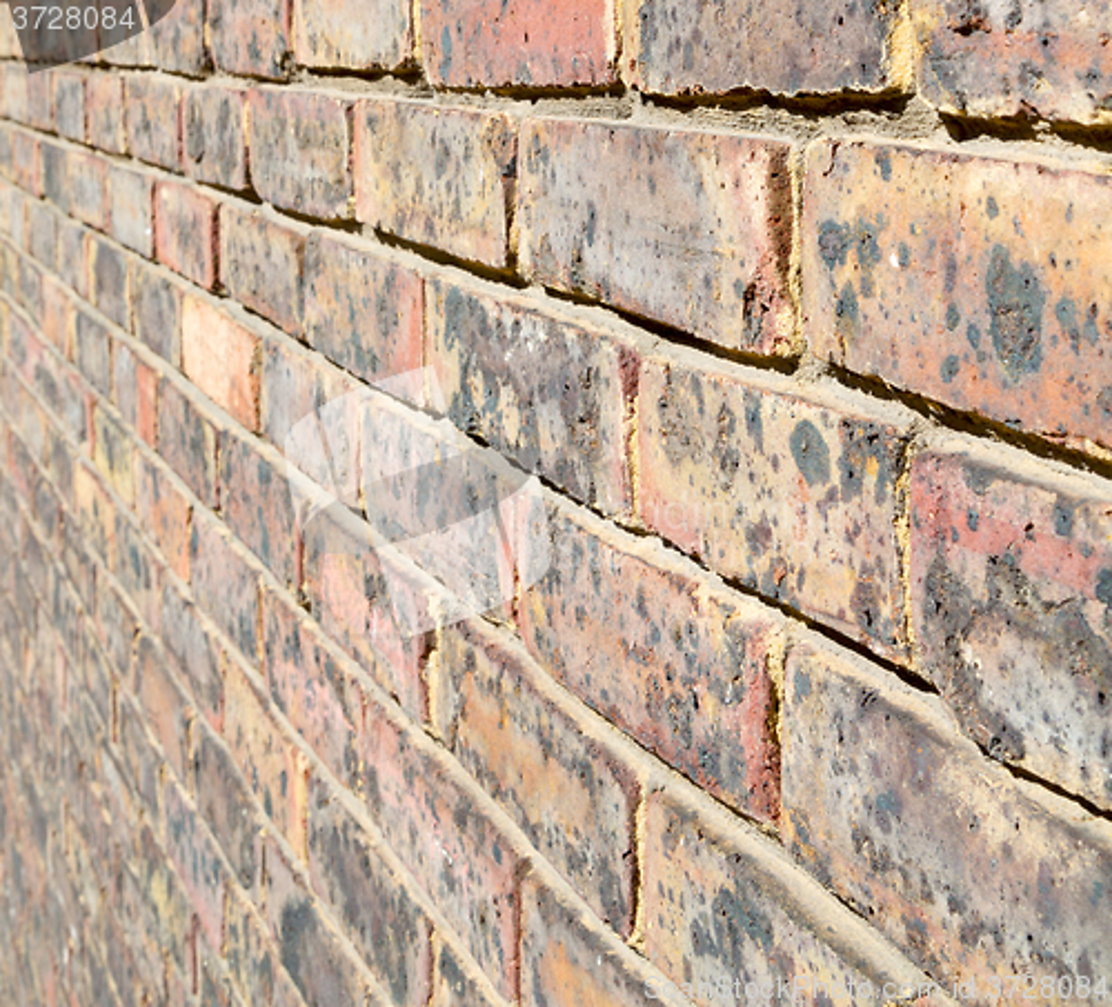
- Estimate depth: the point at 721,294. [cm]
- approx. 80.8 cm
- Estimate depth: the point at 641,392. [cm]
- approx. 86.4 cm
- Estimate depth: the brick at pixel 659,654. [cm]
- approx. 86.2 cm
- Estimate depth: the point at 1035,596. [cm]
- approx. 69.9 cm
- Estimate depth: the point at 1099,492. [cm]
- approx. 68.1 cm
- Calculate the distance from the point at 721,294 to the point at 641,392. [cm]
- approx. 7.3 cm
